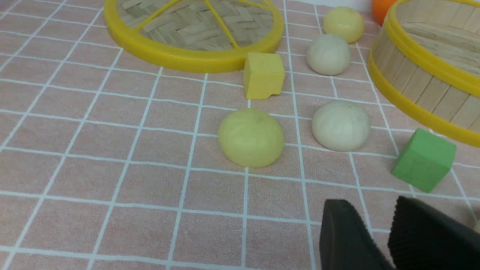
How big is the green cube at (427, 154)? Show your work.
Actual size ~ 4.8 cm
Edges: (413, 185), (437, 136)
Size in the image = sqrt((437 - 413)**2 + (185 - 136)**2) = 55 px
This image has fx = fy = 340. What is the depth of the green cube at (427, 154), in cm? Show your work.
Distance = focal length * actual size / size in the image = 340 * 4.8 / 55 = 29.7 cm
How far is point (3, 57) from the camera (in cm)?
33.9
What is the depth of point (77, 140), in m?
0.280
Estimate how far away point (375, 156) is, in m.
0.322
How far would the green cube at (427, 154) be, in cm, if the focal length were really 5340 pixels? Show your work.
Distance = focal length * actual size / size in the image = 5340 * 4.8 / 55 = 466.0 cm
